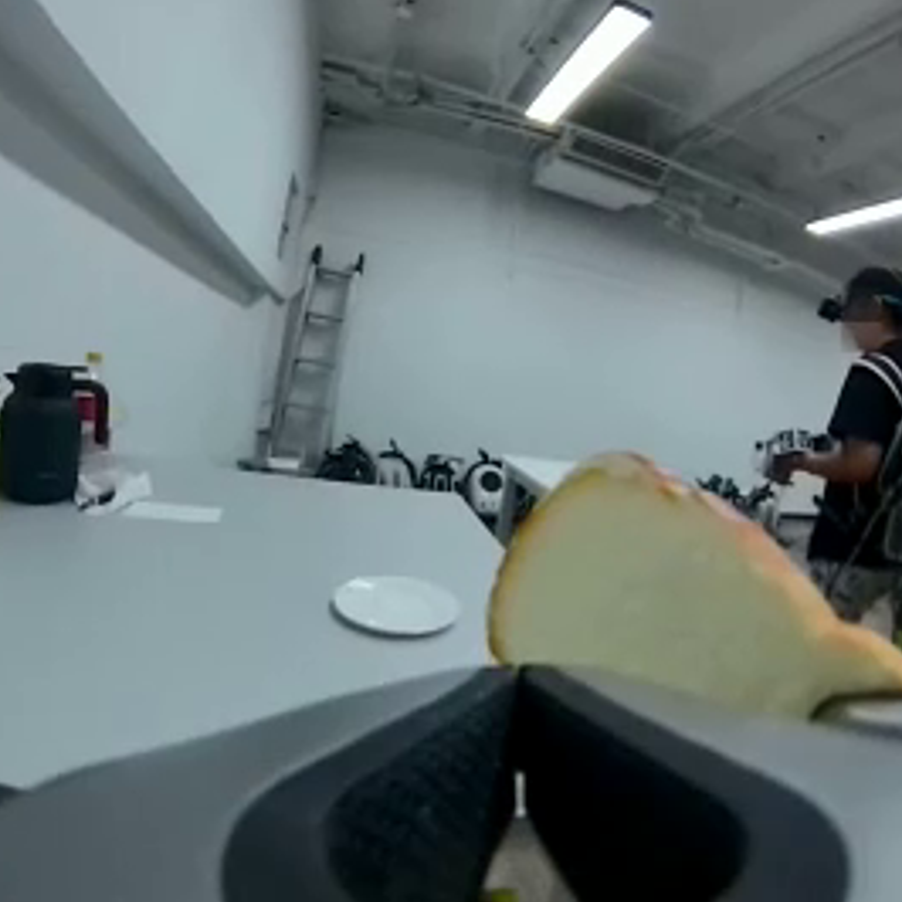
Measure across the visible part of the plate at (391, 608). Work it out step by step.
Real size: about 15.4 cm
Edge pixels: (330, 608), (459, 608)
Size in the image = 459 - 330 = 129 px
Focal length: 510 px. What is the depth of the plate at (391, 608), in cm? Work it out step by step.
Depth = focal length * real size / size in the image = 510 * 15.4 / 129 = 60.9 cm
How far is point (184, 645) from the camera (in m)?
0.42
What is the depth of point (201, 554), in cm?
62.2
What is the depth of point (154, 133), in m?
0.95
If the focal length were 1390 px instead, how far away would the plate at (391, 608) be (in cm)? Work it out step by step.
Depth = focal length * real size / size in the image = 1390 * 15.4 / 129 = 165.9 cm
